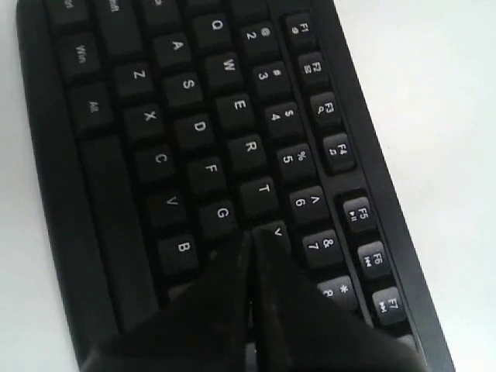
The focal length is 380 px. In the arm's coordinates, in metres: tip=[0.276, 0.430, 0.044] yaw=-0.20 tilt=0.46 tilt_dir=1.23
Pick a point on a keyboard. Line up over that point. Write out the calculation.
Keyboard: pixel (194, 122)
Spot straight below the gripper: (243, 261)
Gap right in the image ≈ -0.022 m
Gap up in the image ≈ 0.057 m
Image right, in the arm's axes = (cos(yaw), sin(yaw)) = (cos(-0.20), sin(-0.20)) = (0.980, -0.199)
Image up, in the arm's axes = (-sin(yaw), cos(yaw)) = (0.199, 0.980)
Move = gap right × image right + gap up × image up = -0.022 × (0.980, -0.199) + 0.057 × (0.199, 0.980) = (-0.010, 0.060) m
Goal = tip + move = (0.276, 0.430) + (-0.010, 0.060) = (0.266, 0.490) m
Distance to move = √((-0.010)² + 0.060²) = 0.061 m
Lined up to begin with (within 0.02 m)? 0.061 ≥ 0.02, so no
